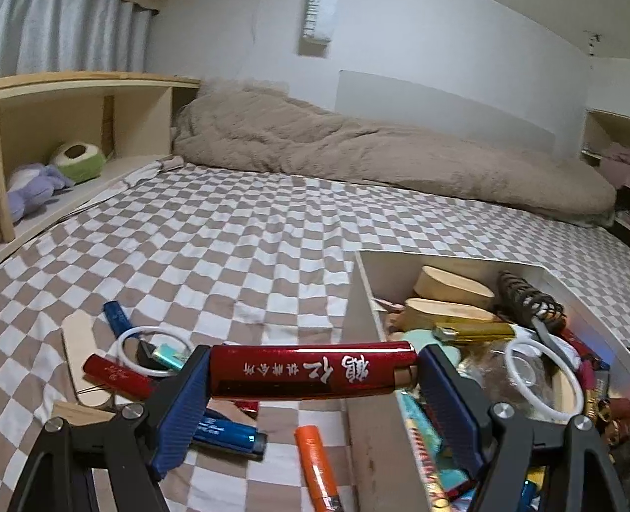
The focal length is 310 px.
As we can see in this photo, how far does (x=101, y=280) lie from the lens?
34.2 cm

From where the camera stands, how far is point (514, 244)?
680 millimetres

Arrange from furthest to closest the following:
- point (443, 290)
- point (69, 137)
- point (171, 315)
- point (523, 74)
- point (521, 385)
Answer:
1. point (523, 74)
2. point (69, 137)
3. point (171, 315)
4. point (443, 290)
5. point (521, 385)

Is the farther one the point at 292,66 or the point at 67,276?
the point at 292,66

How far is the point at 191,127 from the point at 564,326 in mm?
1099

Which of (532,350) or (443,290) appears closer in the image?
(532,350)

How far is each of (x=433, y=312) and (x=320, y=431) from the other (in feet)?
0.457

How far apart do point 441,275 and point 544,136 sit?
1.511 meters

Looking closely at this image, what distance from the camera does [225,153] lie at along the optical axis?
907 millimetres

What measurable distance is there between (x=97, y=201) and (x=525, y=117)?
1.721 meters

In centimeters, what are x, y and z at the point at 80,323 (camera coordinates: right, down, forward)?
(-25.2, 6.9, 24.9)

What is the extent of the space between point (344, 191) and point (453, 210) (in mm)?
334

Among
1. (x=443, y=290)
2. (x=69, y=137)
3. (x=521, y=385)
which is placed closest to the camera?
(x=521, y=385)

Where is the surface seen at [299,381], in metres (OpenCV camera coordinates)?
(-0.005, 0.043, 0.099)

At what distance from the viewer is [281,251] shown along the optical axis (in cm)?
51.3

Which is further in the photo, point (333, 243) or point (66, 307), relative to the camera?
point (333, 243)

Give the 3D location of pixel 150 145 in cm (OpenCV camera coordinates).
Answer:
(-57.5, -39.4, 90.3)

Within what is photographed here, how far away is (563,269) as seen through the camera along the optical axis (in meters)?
0.582

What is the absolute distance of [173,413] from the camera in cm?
6.8

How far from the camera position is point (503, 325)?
0.225 meters

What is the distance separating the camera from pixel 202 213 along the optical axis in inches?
23.66

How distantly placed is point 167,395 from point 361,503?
17.7cm

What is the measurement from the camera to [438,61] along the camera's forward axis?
104.7 centimetres
